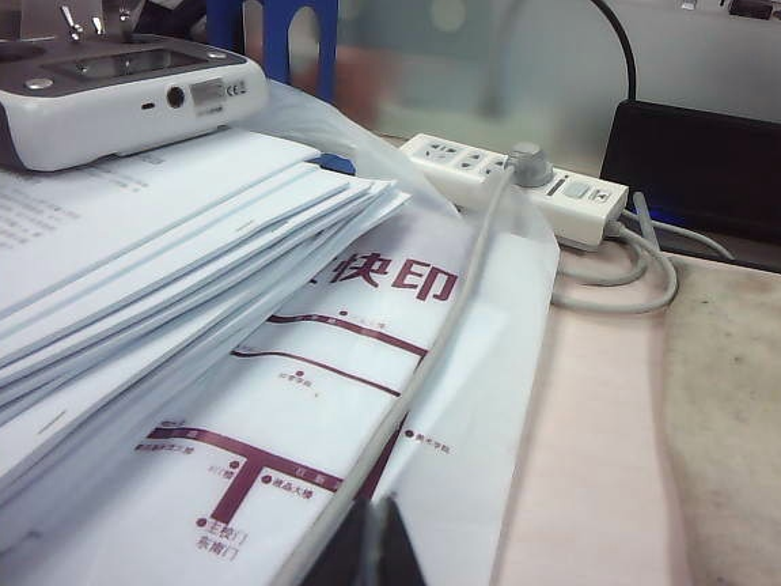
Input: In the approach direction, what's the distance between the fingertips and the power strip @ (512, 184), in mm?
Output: 398 millimeters.
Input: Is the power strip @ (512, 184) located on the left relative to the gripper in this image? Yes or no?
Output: No.
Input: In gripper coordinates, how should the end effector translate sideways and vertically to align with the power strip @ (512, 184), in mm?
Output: Right: 67 millimeters, down: 106 millimeters.
